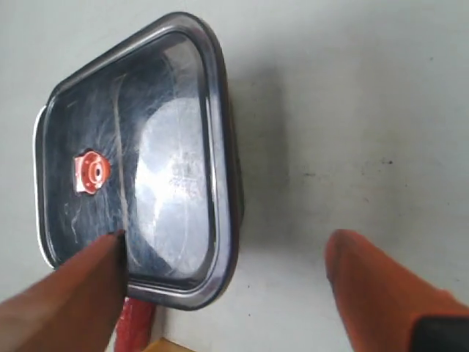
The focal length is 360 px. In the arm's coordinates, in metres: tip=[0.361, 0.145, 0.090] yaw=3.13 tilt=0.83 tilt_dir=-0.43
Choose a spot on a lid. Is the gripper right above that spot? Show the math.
Lid: at (140, 157)
Going straight down, the gripper lands at: (371, 214)
Error right in the picture ≈ -0.108 m
Error up in the picture ≈ 0.028 m
Picture right, in the arm's axes = (cos(yaw), sin(yaw)) = (cos(3.13), sin(3.13)) = (-1.000, 0.012)
Picture up, in the arm's axes = (-sin(yaw), cos(yaw)) = (-0.012, -1.000)
Move = error right · picture right + error up · picture up = -0.108 · (-1.000, 0.012) + 0.028 · (-0.012, -1.000) = (0.108, -0.029) m
Goal = tip + move = (0.361, 0.145) + (0.108, -0.029) = (0.469, 0.116) m
Length of the move = √(0.108² + (-0.029)²) = 0.112 m
Lined up (within 0.02 m)? 0.112 ≥ 0.02, so no
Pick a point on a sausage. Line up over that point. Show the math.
Sausage: at (133, 328)
Going straight down, the gripper lands at: (371, 214)
Error right in the picture ≈ -0.189 m
Error up in the picture ≈ -0.124 m
Picture right, in the arm's axes = (cos(yaw), sin(yaw)) = (cos(3.13), sin(3.13)) = (-1.000, 0.012)
Picture up, in the arm's axes = (-sin(yaw), cos(yaw)) = (-0.012, -1.000)
Move = error right · picture right + error up · picture up = -0.189 · (-1.000, 0.012) + (-0.124) · (-0.012, -1.000) = (0.190, 0.122) m
Goal = tip + move = (0.361, 0.145) + (0.190, 0.122) = (0.551, 0.267) m
Length of the move = √(0.190² + 0.122²) = 0.226 m
Lined up to begin with (within 0.02 m)? 0.226 ≥ 0.02, so no
